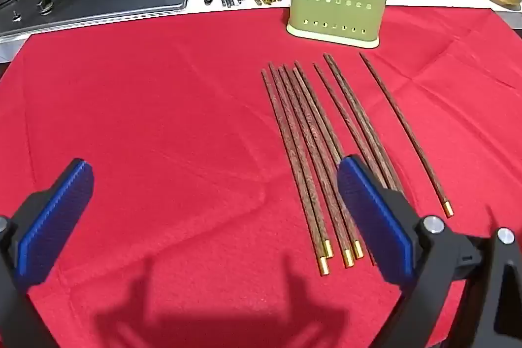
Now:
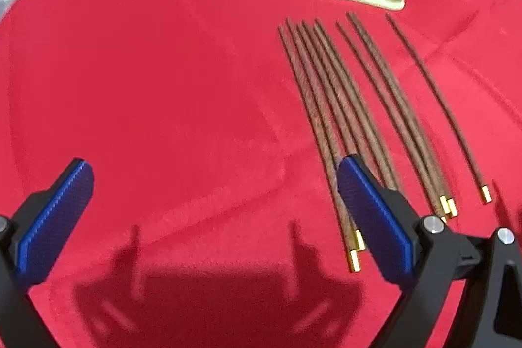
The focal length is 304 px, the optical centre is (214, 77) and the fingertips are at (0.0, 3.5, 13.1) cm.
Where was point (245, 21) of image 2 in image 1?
[233, 66]
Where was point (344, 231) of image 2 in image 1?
[314, 242]
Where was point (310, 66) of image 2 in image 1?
[289, 105]
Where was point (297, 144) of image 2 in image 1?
[275, 171]
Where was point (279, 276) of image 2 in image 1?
[262, 280]
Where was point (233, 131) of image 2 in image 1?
[221, 161]
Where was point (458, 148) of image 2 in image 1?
[421, 170]
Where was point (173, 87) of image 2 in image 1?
[169, 124]
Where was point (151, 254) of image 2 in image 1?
[152, 263]
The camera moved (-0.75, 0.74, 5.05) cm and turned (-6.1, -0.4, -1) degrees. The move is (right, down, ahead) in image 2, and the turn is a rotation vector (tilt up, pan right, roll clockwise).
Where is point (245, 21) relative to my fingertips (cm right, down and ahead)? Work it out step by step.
In image 1: (233, 66)
Lens distortion: small
Corrected for the turn = (233, 66) rotated by (6.1, 0.4, 1) degrees = (236, 34)
Parallax in y = 34 - 21 = 13 px
Pixels from centre = 34 - 77 = -43 px
Depth = (focal length × move down - pixels from centre × move ahead) / parallax = (304 × 0.74 - (-43) × 5.05) / 13 = (224.96 - (-217.15)) / 13 = 442.11 / 13 = 34.0 cm
Right of the camera ≈ 3.6 cm
Down from the camera ≈ -6.4 cm
From the fingertips = (right, down, depth) - fingertips = (3.6, -6.4, 34.0) - (0.0, 3.5, 13.1) = (3.6, -9.9, 20.9) cm
Between the fingers? no
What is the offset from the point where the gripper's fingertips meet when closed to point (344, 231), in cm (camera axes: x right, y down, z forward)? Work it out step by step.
In image 1: (314, 242)
Lens distortion: too large to triangulate
Estimated depth ≈ 17.6 cm
Right of the camera ≈ 8.9 cm
Down from the camera ≈ 10.6 cm
From the fingertips = (right, down, depth) - fingertips = (8.9, 10.6, 17.6) - (0.0, 3.5, 13.1) = (8.9, 7.1, 4.5) cm
Between the fingers? no
